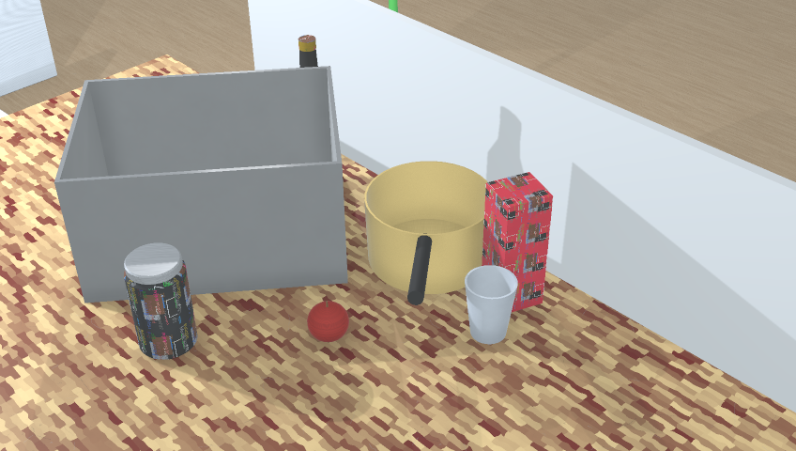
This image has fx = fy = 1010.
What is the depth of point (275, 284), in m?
1.545
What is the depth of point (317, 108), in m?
1.706
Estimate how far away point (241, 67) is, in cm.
395.8
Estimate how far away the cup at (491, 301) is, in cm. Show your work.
Real span ≈ 11.1 cm
Edges: (491, 265), (491, 343)
Span in pixels = 343 − 265 = 78 px
Depth = focal length × real span / span in pixels = 1010 × 11.1 / 78 = 143.7 cm
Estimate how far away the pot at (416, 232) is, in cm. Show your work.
Real span ≈ 17.7 cm
Edges: (366, 229), (482, 236)
Span in pixels = √((482 − 366)² + (236 − 229)²) = 116 px
Depth = focal length × real span / span in pixels = 1010 × 17.7 / 116 = 154.1 cm
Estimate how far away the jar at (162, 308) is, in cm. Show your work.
Real span ≈ 16.4 cm
Edges: (149, 244), (173, 357)
Span in pixels = √((173 − 149)² + (357 − 244)²) = 116 px
Depth = focal length × real span / span in pixels = 1010 × 16.4 / 116 = 142.8 cm
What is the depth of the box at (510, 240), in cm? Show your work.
Real span ≈ 9.3 cm
Edges: (483, 239), (547, 243)
Span in pixels = √((547 − 483)² + (243 − 239)²) = 64 px
Depth = focal length × real span / span in pixels = 1010 × 9.3 / 64 = 146.8 cm
